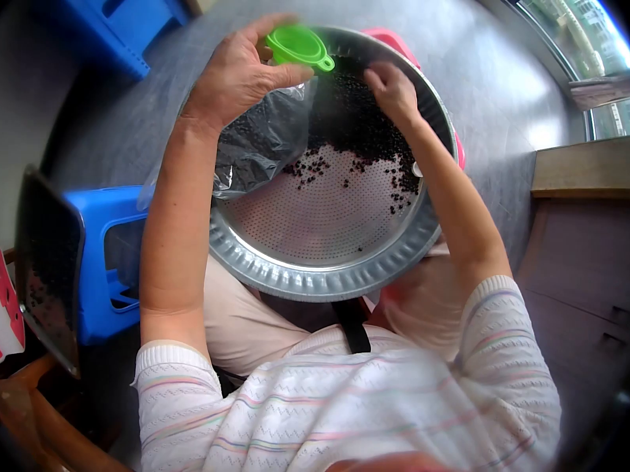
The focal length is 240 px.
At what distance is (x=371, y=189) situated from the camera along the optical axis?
1.405 ft

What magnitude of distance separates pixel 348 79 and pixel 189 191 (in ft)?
1.199

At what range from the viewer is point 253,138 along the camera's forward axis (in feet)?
0.992

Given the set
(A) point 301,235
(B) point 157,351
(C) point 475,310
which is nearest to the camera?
(B) point 157,351

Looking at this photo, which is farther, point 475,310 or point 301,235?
point 301,235

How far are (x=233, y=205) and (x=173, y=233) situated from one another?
23.5 cm

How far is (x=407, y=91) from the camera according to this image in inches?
11.19

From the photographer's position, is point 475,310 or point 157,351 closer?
point 157,351

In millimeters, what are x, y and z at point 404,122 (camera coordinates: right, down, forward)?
(125, -153, 290)

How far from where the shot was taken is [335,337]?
37.5 centimetres

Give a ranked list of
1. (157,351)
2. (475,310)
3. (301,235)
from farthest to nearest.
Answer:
(301,235) > (475,310) > (157,351)

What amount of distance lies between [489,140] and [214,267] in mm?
1060

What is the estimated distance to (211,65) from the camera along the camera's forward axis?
14.2 centimetres

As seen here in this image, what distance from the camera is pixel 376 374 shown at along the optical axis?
21.5cm

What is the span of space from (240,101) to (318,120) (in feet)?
0.841

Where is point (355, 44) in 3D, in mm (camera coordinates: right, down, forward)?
(83, -364, 353)

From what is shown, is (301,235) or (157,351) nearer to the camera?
(157,351)

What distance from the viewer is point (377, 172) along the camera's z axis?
0.426 metres

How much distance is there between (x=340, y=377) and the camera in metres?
0.220

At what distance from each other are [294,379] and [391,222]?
1.056ft

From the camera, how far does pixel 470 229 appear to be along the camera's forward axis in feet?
0.790

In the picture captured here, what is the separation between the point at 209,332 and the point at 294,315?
21.07 inches

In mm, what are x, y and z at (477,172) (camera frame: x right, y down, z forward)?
(665, -251, 801)
